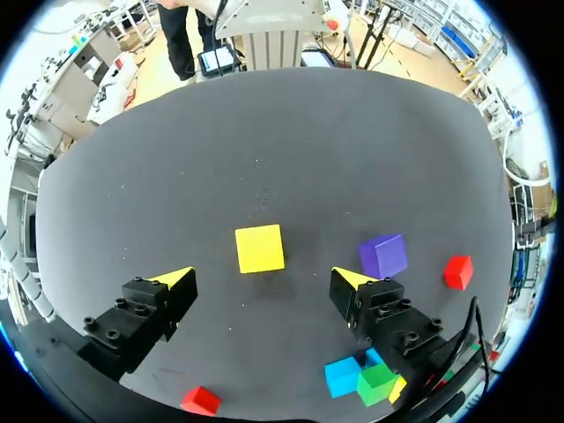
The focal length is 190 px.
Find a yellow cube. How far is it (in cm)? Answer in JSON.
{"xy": [259, 244], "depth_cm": 12.1}
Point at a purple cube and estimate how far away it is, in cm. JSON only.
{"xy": [382, 253], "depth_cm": 11.7}
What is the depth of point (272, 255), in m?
0.119
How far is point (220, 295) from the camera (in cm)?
14.2
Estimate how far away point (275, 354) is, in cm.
13.1
